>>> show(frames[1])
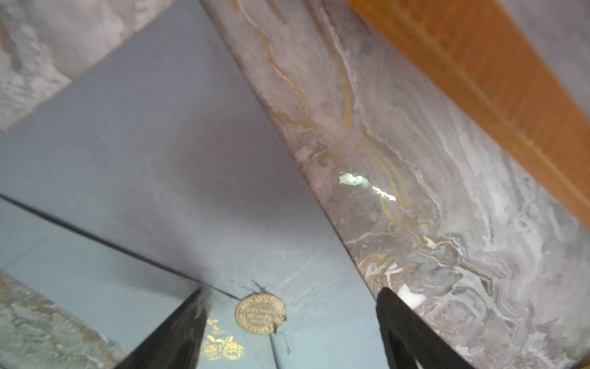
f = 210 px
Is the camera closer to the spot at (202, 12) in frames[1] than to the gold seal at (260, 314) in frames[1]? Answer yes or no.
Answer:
yes
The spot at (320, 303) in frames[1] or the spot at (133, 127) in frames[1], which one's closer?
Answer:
the spot at (133, 127) in frames[1]
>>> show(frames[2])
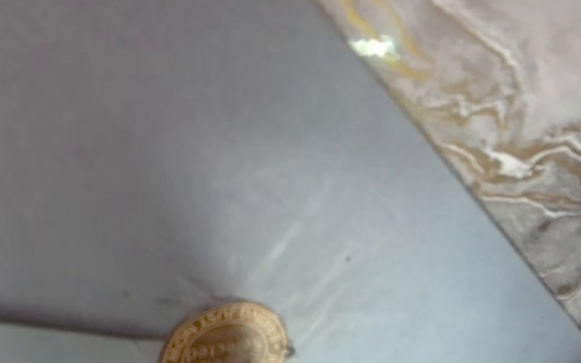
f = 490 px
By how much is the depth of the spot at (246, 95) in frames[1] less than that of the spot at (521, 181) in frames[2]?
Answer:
2.8 cm
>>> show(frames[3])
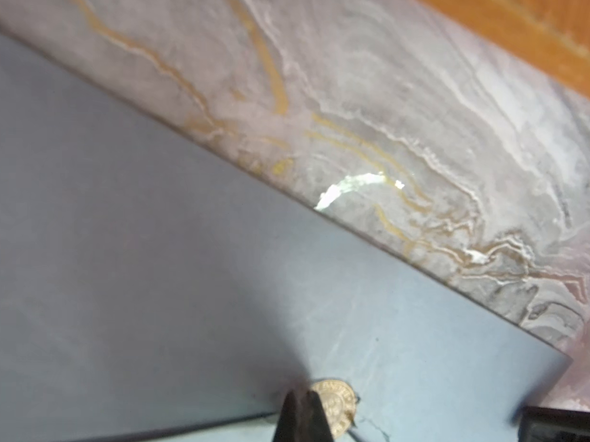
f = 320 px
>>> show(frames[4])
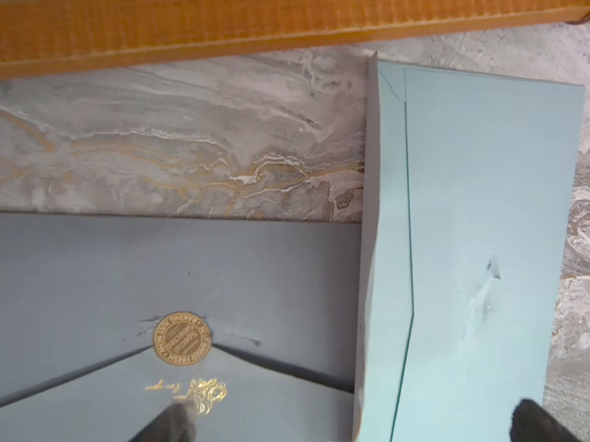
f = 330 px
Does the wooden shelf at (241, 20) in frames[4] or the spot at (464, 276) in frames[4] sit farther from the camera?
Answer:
the spot at (464, 276) in frames[4]
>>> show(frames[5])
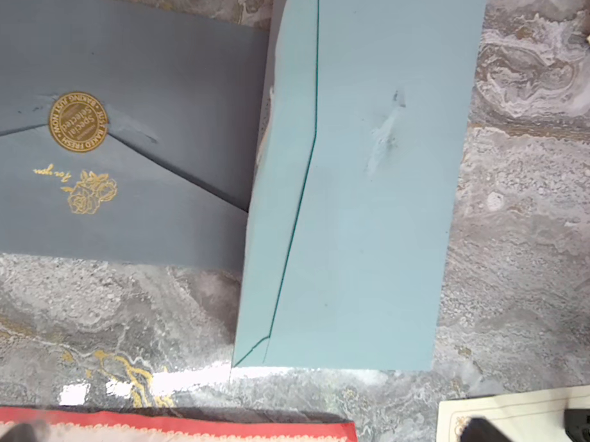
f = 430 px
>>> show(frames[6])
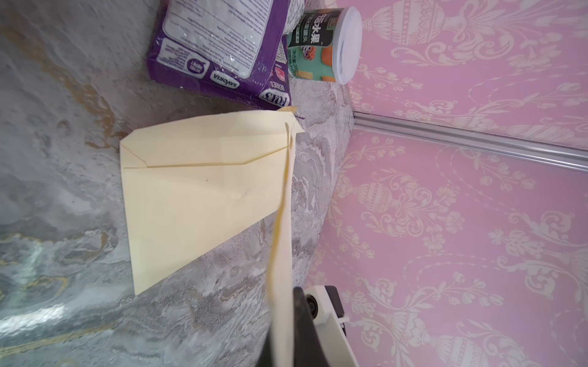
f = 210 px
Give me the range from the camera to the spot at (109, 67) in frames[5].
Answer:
approximately 18.1 cm
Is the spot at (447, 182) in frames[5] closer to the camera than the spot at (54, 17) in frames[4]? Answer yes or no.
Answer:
no
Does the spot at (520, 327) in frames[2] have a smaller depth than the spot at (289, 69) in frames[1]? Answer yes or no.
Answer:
no
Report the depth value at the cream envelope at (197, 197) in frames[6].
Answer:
approximately 18.4 cm
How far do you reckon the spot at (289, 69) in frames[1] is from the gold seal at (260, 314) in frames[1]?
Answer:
approximately 10.6 cm
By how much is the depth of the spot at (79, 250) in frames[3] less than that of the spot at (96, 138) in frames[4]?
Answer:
8.5 cm
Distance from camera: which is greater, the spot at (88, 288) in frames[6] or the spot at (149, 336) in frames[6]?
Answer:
the spot at (149, 336) in frames[6]
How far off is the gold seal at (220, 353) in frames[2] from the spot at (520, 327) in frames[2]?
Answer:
approximately 6.9 cm
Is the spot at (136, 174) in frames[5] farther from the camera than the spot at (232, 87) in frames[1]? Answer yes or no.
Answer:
yes
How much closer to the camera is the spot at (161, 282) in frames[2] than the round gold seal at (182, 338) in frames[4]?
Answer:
8.2 cm
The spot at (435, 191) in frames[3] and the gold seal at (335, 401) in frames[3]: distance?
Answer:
approximately 6.8 cm
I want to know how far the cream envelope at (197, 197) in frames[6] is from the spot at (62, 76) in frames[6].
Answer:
approximately 10.8 cm
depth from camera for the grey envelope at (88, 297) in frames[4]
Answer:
approximately 16.3 cm
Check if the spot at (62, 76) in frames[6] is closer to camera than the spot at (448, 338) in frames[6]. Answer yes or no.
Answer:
yes
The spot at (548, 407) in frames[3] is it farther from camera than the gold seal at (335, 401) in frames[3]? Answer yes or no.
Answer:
yes
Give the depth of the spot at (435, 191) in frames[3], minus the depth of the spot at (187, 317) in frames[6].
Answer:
-12.5 cm
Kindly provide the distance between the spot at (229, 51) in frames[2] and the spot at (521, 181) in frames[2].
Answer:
approximately 6.3 cm
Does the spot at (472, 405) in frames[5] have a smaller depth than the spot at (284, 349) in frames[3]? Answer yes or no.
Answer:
no
